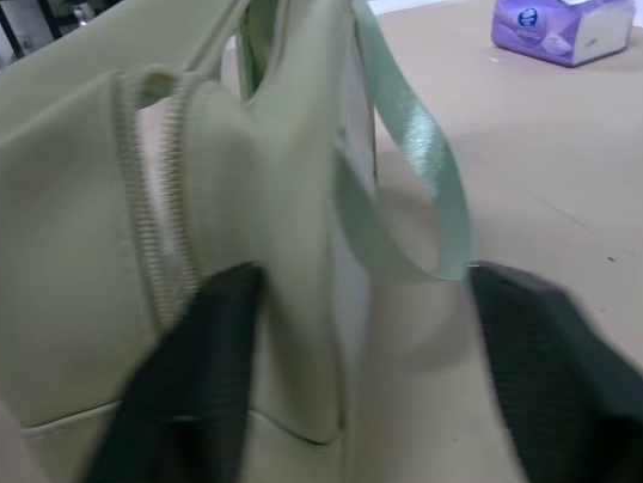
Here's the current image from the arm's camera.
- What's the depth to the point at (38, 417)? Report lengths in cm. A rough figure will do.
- Looks like 11 centimeters.
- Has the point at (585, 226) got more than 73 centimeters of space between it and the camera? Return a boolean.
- false
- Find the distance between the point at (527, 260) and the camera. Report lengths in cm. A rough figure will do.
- I'd estimate 28 centimeters.
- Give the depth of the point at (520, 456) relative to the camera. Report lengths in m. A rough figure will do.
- The camera is 0.08 meters from the point at (520, 456).
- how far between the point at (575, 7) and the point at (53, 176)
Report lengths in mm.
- Roughly 552 millimeters.
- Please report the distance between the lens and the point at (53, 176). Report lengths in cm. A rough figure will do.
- It's 9 centimeters away.
